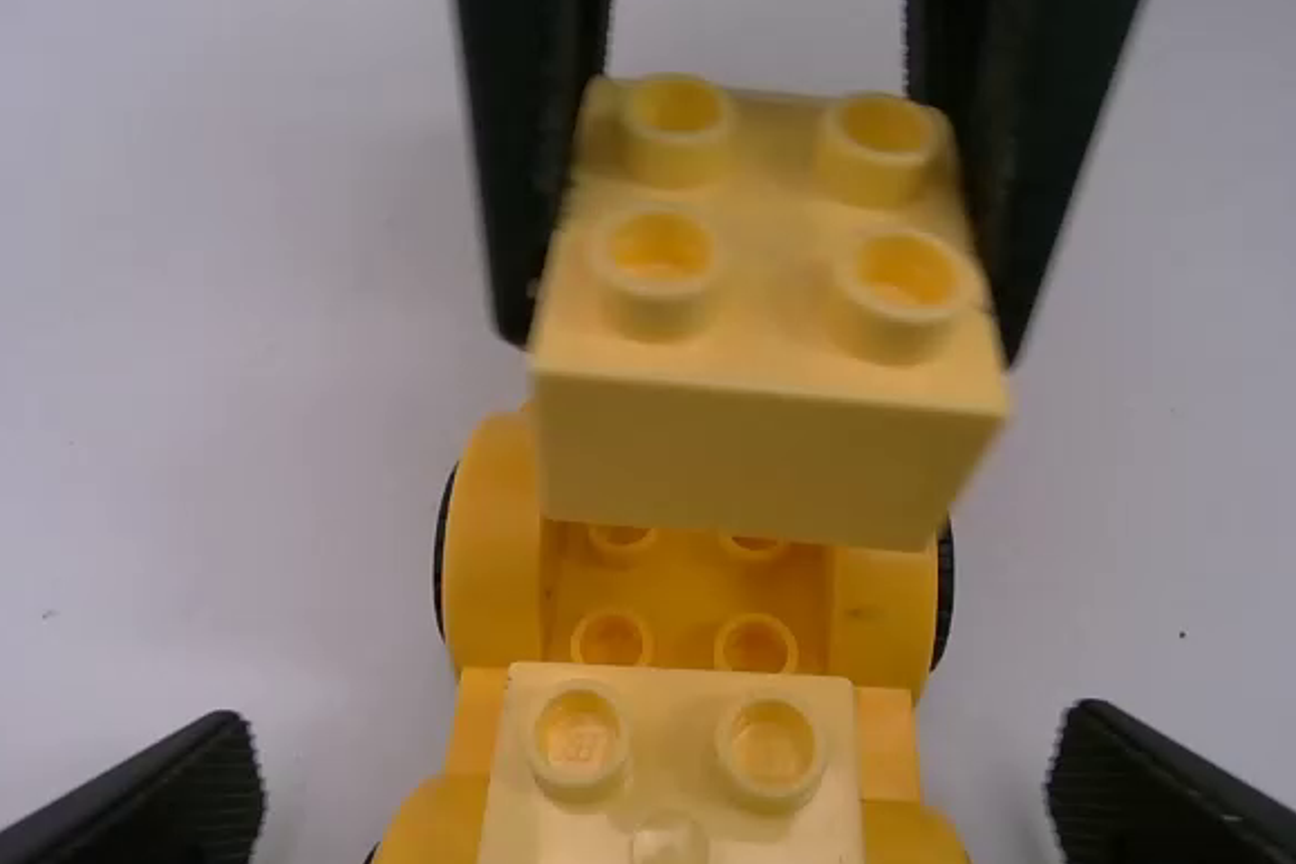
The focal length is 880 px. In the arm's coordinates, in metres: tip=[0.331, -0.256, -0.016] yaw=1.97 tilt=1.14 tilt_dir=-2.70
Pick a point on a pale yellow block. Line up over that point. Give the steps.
Pale yellow block: pixel (672, 791)
Going straight down, the gripper lands at: (656, 755)
Gap right in the image ≈ 0.003 m
Gap up in the image ≈ -0.009 m
Image right, in the arm's axes = (cos(yaw), sin(yaw)) = (cos(1.97), sin(1.97)) = (-0.389, 0.921)
Image up, in the arm's axes = (-sin(yaw), cos(yaw)) = (-0.921, -0.389)
Move = gap right × image right + gap up × image up = 0.003 × (-0.389, 0.921) + (-0.009) × (-0.921, -0.389) = (0.007, 0.006) m
Goal = tip + move = (0.331, -0.256) + (0.007, 0.006) = (0.338, -0.250) m
Distance to move = √(0.007² + 0.006²) = 0.009 m
Already lined up (within 0.02 m)? 0.009 < 0.02, so yes
